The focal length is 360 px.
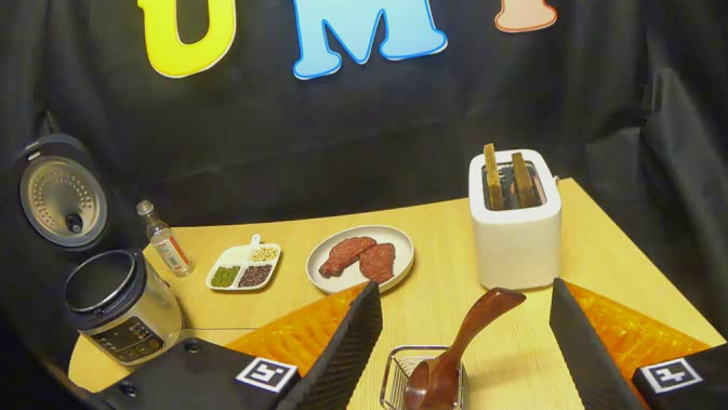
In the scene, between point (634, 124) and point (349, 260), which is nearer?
point (349, 260)

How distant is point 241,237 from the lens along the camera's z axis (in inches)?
34.41

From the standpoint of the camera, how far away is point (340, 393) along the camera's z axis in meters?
0.100

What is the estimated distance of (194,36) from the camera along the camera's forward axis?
2.452 ft

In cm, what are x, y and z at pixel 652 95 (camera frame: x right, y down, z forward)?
(75.4, -30.8, 64.3)

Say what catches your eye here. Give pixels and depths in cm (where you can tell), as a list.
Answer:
- white toaster (516,216): 41.2 cm
- little bottle (163,239)
- wooden spoon (455,353): 31.0 cm
- cooker (121,303)
- wire chopstick holder (423,401)
- small divided dish (246,268): 71.1 cm

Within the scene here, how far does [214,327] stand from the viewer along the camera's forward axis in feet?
1.886

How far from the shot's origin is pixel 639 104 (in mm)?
705

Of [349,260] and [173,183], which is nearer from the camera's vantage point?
[349,260]

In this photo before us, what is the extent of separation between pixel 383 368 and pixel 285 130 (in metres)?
0.679

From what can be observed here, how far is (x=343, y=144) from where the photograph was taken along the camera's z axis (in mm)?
899

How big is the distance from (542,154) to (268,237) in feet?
2.614

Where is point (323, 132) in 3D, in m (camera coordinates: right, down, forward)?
(-0.108, -0.205, 0.882)

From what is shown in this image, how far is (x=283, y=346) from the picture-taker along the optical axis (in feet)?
0.345

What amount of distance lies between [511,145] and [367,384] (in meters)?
0.791

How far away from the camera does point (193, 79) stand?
2.639 ft

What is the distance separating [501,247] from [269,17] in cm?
77.7

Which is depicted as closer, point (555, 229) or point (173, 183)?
point (555, 229)
